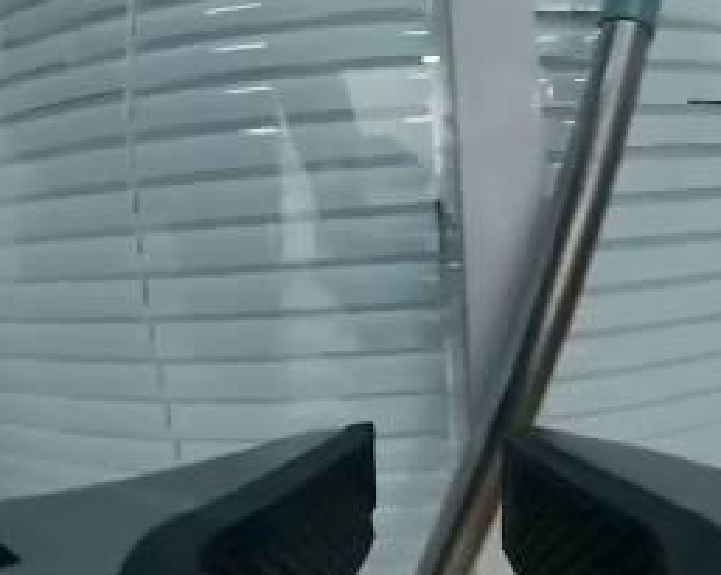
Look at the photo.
**Question:** what is distance of the spot at pixel (110, 394) to the camera
a) 0.15 m
b) 0.22 m
**Answer:** b

**Question:** Okay, the spot at pixel (425, 141) versus the spot at pixel (102, 220): which one's closer to the camera?
a) the spot at pixel (425, 141)
b) the spot at pixel (102, 220)
**Answer:** a

**Question:** Find the distance between the spot at pixel (643, 178) and the camera.
a) 0.16 m
b) 0.70 m
c) 0.34 m
**Answer:** a

**Question:** How far apart are the spot at pixel (102, 220) and the spot at pixel (253, 301) in real space, point to point?
a) 0.09 m
b) 0.19 m
c) 0.04 m
**Answer:** a

**Question:** If you stretched a string from the spot at pixel (425, 141) straight to the spot at pixel (694, 63), how long would it be?
a) 0.32 m
b) 0.14 m
c) 0.21 m
d) 0.47 m
**Answer:** b

**Question:** How far away does the spot at pixel (694, 63) sit from the point where this was shot?
a) 0.32 m
b) 0.15 m
**Answer:** b

